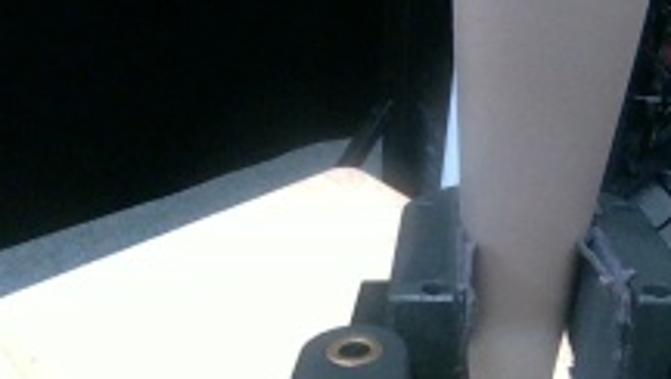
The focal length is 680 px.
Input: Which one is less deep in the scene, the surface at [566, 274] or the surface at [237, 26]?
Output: The surface at [566, 274], by the look of it.
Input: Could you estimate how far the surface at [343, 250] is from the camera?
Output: The surface at [343, 250] sits about 0.59 m away.
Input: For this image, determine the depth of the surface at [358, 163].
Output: 1.50 m, roughly.
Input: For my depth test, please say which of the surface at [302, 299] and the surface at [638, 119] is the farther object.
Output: The surface at [638, 119] is further away.
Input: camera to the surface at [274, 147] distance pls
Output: It's 1.75 m away.
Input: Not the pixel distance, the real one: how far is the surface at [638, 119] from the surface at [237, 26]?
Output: ~0.99 m
